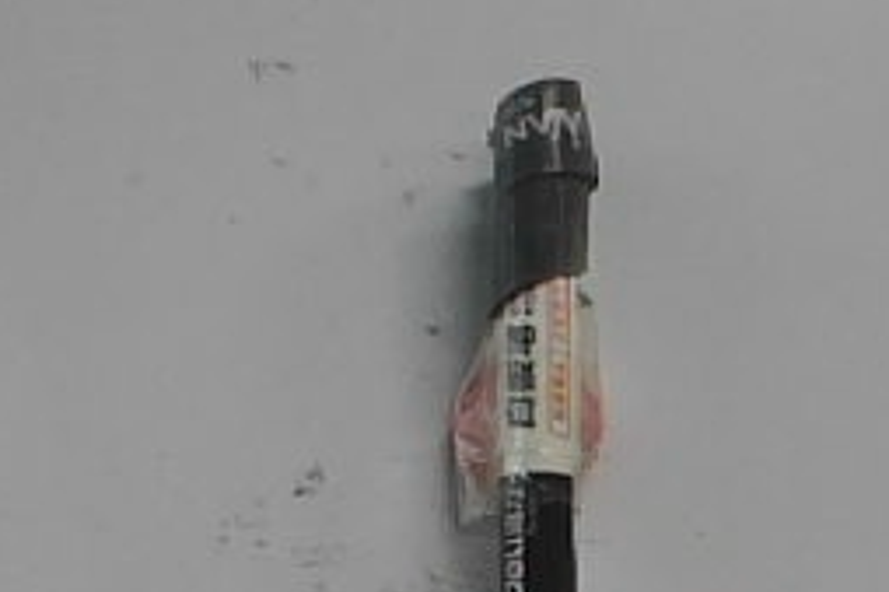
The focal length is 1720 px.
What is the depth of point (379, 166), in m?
0.364
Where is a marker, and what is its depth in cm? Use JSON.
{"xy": [540, 348], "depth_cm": 32.8}
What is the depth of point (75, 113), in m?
0.368
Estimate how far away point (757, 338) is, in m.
0.355
